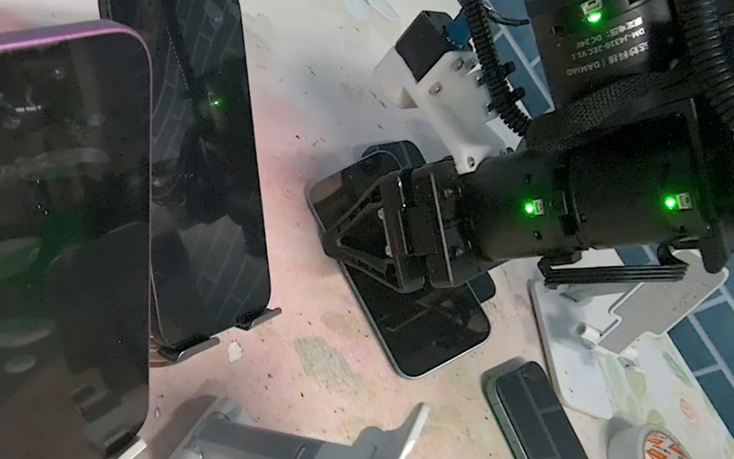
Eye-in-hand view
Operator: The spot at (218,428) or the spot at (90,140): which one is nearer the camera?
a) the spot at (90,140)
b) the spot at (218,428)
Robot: a) the spot at (90,140)
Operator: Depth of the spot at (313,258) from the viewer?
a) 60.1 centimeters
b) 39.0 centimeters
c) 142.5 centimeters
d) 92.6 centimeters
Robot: b) 39.0 centimeters
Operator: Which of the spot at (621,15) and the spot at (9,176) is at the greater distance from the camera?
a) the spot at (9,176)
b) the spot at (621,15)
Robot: b) the spot at (621,15)
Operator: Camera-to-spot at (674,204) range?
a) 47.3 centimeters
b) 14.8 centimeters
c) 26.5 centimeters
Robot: c) 26.5 centimeters
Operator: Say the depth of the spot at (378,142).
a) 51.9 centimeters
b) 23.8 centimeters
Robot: a) 51.9 centimeters
